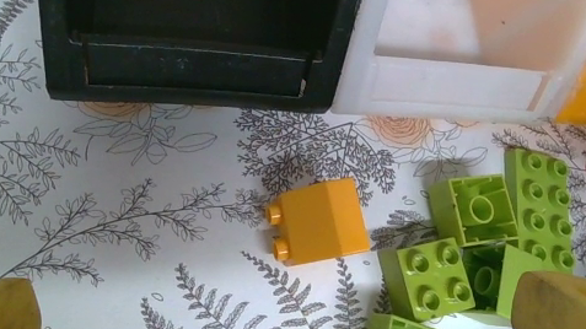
1. Suppose a bug flipped the camera feed horizontally. Would the orange-yellow lego @ (317, 219) then show up to the right or left of the green lego @ (426, 280)?
right
2. To get the green lego @ (426, 280) sliding toward the orange-yellow lego @ (317, 219), which side of it do I hit, right or left, camera view?
right
